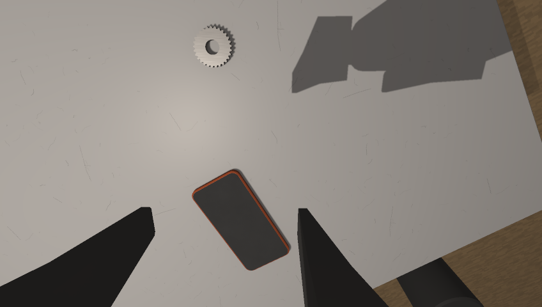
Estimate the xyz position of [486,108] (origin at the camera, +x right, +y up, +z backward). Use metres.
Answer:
(0.254, 0.053, -0.310)

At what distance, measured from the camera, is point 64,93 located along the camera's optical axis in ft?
0.995

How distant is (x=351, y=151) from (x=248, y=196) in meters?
0.142

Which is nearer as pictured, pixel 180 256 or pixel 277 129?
pixel 277 129

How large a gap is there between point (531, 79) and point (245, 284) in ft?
5.024

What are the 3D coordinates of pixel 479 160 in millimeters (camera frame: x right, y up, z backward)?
(263, -9, -332)

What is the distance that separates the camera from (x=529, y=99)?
47.55 inches

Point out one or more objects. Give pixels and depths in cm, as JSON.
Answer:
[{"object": "phone", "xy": [241, 220], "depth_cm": 35.0}, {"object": "gear", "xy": [203, 44], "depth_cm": 27.8}]

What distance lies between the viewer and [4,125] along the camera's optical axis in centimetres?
31.5

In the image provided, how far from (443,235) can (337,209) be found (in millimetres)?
159

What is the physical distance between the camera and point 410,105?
309mm

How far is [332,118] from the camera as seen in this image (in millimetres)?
314

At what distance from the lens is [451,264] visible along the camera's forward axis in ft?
4.971

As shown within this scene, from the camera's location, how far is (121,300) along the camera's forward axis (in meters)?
0.406

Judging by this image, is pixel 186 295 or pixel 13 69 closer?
pixel 13 69

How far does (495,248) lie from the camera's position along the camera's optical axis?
148.0 centimetres

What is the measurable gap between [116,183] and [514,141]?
0.502m

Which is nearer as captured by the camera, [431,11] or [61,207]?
[431,11]
